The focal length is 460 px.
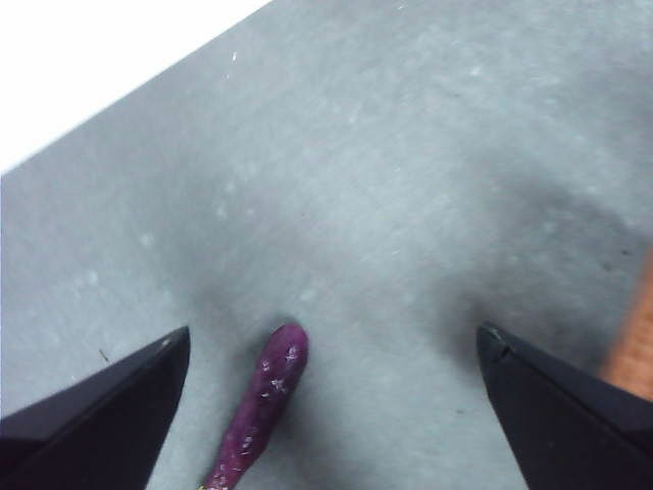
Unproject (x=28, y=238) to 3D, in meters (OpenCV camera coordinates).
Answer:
(-0.334, -0.008, 0.508)

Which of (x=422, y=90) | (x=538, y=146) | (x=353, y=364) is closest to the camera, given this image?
(x=353, y=364)

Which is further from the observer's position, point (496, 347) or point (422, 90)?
point (422, 90)

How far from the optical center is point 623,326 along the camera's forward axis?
0.399 m

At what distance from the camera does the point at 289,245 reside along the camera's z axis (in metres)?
0.471

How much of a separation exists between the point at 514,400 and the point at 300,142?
44.8cm

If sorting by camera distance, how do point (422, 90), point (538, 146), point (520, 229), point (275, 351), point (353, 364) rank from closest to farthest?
point (275, 351)
point (353, 364)
point (520, 229)
point (538, 146)
point (422, 90)

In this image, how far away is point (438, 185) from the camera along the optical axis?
0.479 m

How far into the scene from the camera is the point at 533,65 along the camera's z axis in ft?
1.731

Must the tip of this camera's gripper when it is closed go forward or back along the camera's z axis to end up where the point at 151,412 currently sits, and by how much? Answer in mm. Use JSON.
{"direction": "back", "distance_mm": 26}

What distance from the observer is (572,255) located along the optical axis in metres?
0.429

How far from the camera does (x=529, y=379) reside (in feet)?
0.339

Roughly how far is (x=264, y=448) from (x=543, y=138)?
405 millimetres

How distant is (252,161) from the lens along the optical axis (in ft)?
1.701

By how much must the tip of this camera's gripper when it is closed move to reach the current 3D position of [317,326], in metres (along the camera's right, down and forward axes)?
(-0.016, 0.048, 0.301)

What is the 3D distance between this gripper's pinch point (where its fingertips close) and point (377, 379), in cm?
29.2

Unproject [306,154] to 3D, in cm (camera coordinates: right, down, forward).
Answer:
(-3.1, -10.2, 51.5)

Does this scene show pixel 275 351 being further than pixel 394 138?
No

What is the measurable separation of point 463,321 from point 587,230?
0.147 m

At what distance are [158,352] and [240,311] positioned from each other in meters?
0.343

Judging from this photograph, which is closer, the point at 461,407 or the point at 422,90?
the point at 461,407

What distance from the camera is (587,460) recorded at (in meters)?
0.085

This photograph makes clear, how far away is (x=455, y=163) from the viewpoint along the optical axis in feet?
1.598

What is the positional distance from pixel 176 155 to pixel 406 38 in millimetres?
311

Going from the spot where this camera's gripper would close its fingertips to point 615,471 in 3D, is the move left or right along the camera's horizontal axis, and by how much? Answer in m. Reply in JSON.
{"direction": "right", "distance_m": 0.048}

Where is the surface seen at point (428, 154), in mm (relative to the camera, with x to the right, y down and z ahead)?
(100, -98, 496)

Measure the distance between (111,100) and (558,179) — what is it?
0.525 metres
